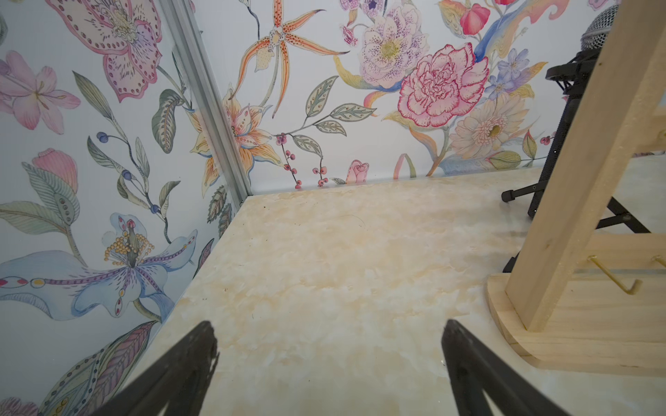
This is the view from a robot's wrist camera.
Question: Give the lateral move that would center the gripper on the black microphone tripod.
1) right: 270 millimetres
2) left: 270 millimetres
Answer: 1) right: 270 millimetres

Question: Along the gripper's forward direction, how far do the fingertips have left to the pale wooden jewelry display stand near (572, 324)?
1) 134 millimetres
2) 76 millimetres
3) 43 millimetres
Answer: 2) 76 millimetres

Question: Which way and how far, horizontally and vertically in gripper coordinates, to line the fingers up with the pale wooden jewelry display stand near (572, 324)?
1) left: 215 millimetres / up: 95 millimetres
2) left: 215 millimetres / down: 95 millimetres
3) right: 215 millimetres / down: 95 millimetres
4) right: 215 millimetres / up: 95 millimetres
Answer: 3) right: 215 millimetres / down: 95 millimetres

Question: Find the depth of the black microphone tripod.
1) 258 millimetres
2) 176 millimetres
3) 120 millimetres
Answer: 1) 258 millimetres

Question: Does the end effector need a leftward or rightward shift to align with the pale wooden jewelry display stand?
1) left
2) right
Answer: 2) right

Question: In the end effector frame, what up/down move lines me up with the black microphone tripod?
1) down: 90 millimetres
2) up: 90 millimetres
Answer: 2) up: 90 millimetres

